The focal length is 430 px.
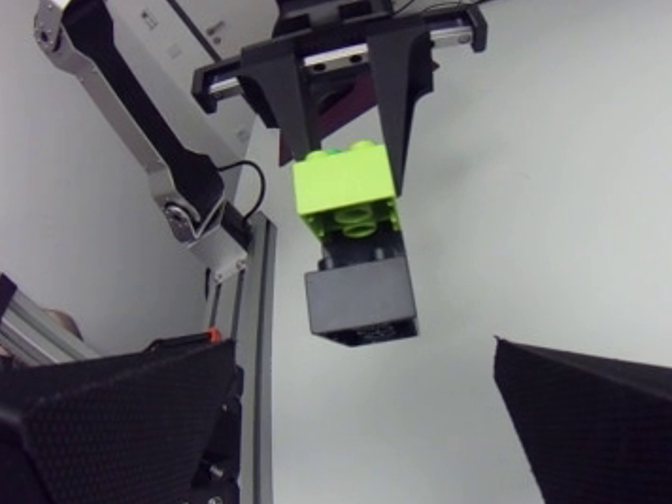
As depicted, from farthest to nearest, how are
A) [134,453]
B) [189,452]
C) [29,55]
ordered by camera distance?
[29,55]
[189,452]
[134,453]

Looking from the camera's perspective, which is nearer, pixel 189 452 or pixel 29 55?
pixel 189 452

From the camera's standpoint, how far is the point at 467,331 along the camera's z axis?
323mm

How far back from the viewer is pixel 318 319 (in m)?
0.137

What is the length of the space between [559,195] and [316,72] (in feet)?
0.849

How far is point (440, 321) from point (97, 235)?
160.0 cm

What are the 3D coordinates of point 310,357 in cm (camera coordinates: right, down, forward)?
(-2.5, 10.2, 40.8)

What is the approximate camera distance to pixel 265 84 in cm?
19.1

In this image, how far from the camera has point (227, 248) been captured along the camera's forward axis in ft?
1.728

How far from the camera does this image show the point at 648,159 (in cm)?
30.9

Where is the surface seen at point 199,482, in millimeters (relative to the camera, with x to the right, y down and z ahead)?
(-117, 190, 308)

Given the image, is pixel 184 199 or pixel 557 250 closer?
pixel 557 250

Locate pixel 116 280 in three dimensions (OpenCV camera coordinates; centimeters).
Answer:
(-87.3, 11.5, 154.6)

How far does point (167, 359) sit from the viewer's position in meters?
0.081

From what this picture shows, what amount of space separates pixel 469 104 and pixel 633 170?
288 millimetres

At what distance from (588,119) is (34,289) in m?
1.520

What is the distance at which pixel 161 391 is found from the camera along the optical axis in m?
0.076

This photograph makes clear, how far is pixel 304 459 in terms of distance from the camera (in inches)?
12.96

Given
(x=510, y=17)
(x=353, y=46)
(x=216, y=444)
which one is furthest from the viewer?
(x=510, y=17)

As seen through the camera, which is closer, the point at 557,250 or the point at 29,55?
the point at 557,250

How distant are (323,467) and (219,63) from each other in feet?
0.975

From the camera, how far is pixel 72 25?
0.367m

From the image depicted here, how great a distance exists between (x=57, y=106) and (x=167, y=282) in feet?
3.127
